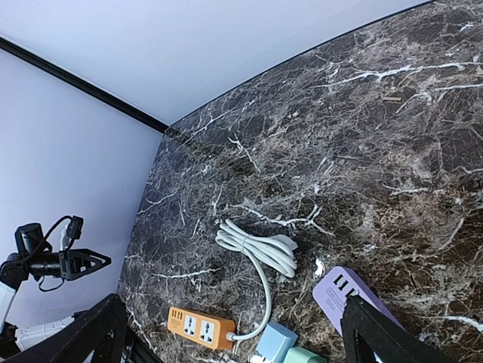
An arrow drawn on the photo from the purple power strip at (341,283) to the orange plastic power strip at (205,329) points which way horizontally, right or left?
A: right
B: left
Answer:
B: left
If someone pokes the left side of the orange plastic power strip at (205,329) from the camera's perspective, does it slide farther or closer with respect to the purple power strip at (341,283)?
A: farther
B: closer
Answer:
B: closer
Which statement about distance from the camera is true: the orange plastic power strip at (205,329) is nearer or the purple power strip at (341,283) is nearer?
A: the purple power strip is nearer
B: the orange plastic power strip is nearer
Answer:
A: the purple power strip is nearer
